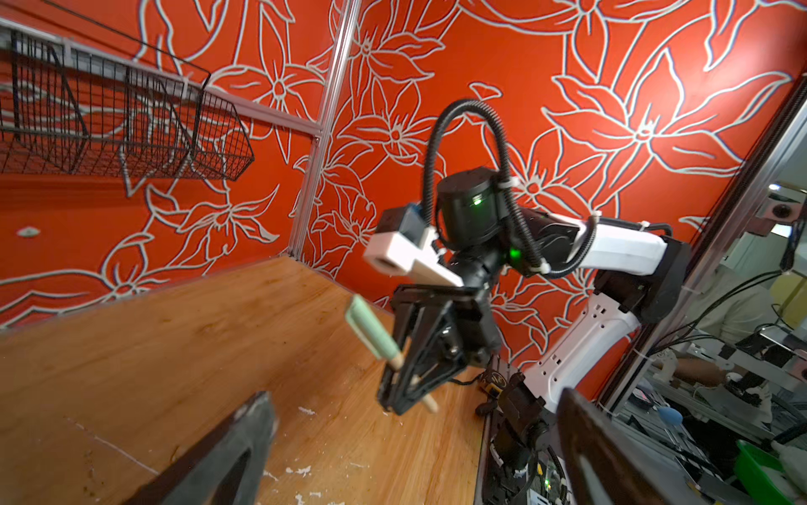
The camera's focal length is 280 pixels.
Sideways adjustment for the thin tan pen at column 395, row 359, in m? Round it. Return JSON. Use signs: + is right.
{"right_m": -0.01}
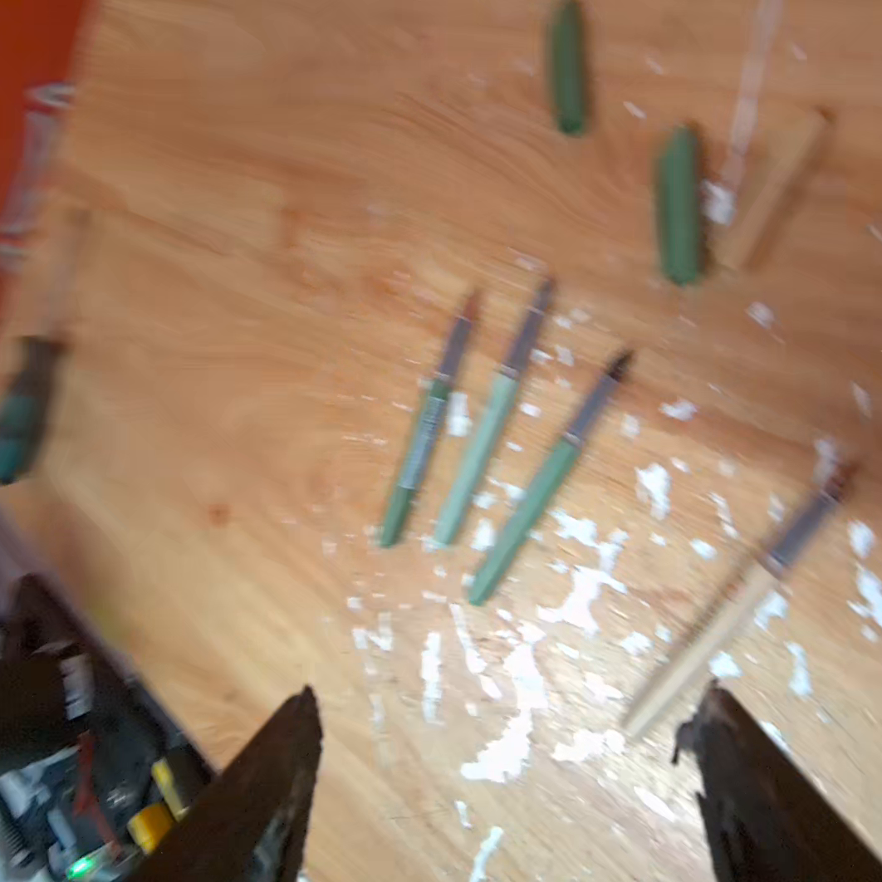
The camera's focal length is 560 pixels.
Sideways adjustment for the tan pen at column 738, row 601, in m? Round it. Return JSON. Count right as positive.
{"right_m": 0.08}
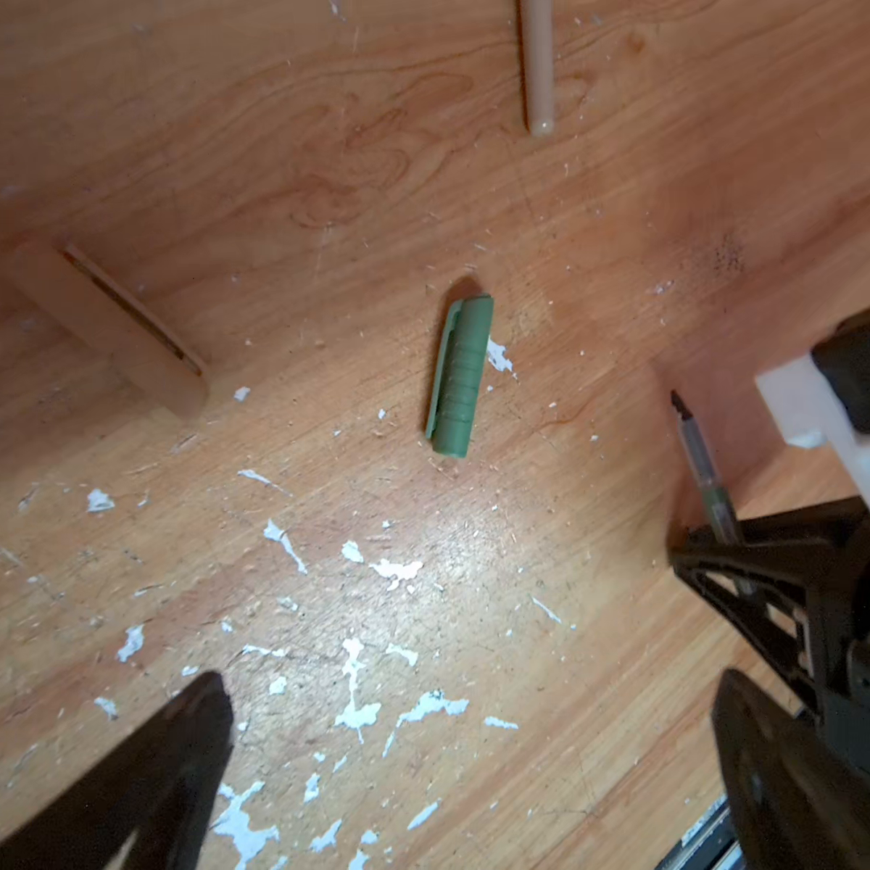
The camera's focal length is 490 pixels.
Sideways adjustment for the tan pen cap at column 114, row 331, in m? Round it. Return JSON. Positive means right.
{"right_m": -0.10}
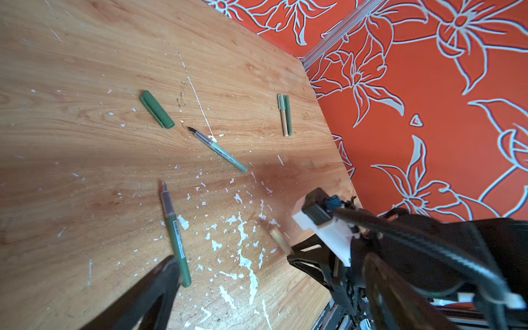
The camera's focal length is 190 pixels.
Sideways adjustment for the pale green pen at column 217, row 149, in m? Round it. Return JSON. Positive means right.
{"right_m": -0.09}
